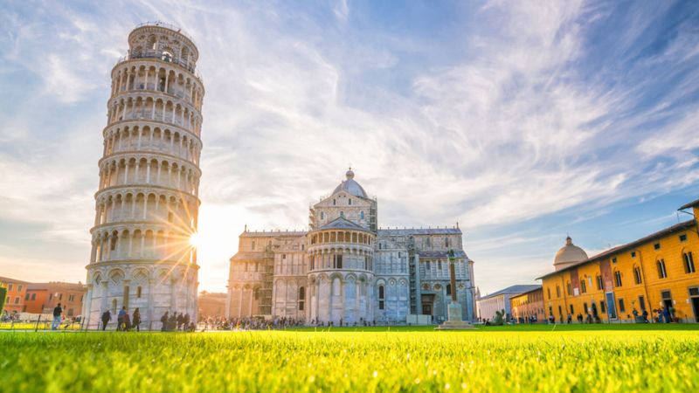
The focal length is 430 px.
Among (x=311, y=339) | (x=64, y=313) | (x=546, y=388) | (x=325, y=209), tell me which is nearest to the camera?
(x=546, y=388)

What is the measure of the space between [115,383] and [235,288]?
216ft

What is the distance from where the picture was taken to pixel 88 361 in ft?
11.9

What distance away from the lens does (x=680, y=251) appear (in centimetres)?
2962

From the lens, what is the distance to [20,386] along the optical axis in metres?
2.42

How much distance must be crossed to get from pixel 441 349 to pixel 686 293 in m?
31.9

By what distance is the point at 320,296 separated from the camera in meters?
51.2

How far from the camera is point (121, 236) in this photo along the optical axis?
34812mm

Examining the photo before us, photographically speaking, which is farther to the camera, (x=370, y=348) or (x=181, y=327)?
(x=181, y=327)

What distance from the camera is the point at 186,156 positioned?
38.8m

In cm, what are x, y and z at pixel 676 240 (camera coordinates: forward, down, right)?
(3002, 310, 2300)

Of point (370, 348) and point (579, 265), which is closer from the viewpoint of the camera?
point (370, 348)

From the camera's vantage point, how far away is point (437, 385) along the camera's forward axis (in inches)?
124

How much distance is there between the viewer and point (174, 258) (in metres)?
35.6

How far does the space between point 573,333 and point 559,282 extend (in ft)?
141

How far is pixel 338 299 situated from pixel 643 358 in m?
47.4

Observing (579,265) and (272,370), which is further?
(579,265)

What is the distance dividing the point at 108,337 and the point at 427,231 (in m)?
67.7

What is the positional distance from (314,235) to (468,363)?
5009cm

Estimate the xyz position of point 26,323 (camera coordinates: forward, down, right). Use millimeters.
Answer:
(39719, 11827, -30035)

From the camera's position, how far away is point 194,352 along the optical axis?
17.6 feet

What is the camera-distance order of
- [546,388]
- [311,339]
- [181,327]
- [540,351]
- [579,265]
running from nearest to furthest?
1. [546,388]
2. [540,351]
3. [311,339]
4. [181,327]
5. [579,265]

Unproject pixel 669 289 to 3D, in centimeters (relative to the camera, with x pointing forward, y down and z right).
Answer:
(3111, 678, 2333)
